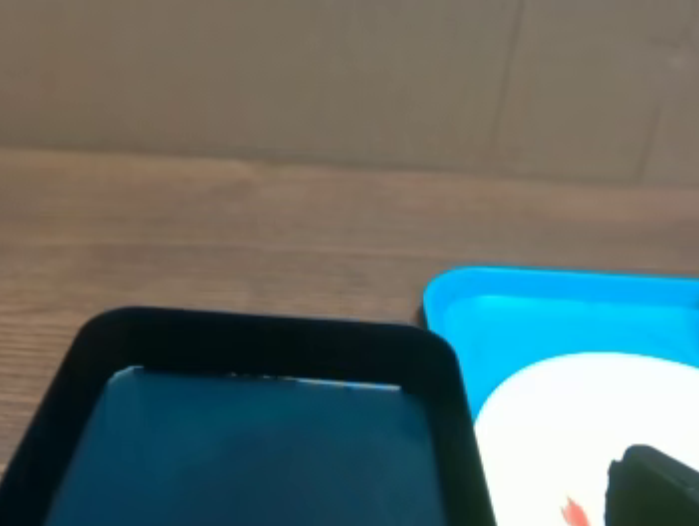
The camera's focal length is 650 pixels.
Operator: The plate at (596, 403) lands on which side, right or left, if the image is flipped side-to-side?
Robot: left
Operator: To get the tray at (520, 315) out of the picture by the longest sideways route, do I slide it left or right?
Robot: left
